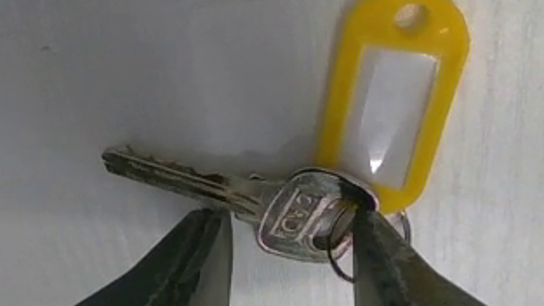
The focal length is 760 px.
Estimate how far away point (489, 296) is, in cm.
17.3
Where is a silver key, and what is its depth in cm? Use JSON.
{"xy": [294, 207], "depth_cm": 14.6}
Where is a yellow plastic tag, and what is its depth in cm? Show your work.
Location: (407, 39)
Edge pixels: (330, 75), (446, 110)
Apparent size = √((446 − 330)² + (110 − 75)²) = 121 px
Physical size ≈ 2.3 cm
Distance from the camera = focal length × physical size ÷ apparent size = 760 × 2.3 ÷ 121 = 14.4 cm
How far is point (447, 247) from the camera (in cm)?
16.3
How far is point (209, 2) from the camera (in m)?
0.128
